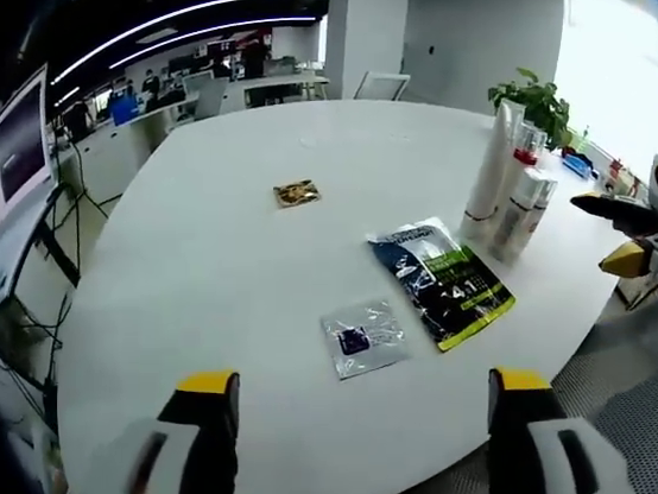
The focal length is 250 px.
distance camera the gold packet at (297, 194)
Measure in inches.

approximately 14.7 in

I'd like the distance from the camera to pixel (436, 407). Measure in inches.

approximately 6.0 in

Which is more close to camera, pixel (428, 388) or pixel (308, 67)?

pixel (428, 388)

camera to pixel (263, 195) distance pls
Measure in inches.

approximately 14.8 in

What's the camera's distance to pixel (206, 166), in inches?

approximately 18.8 in

Depth of pixel (166, 144) from the viewer, in inches?

approximately 26.2 in

Quick one: depth of pixel (518, 213), in inches?

approximately 8.7 in

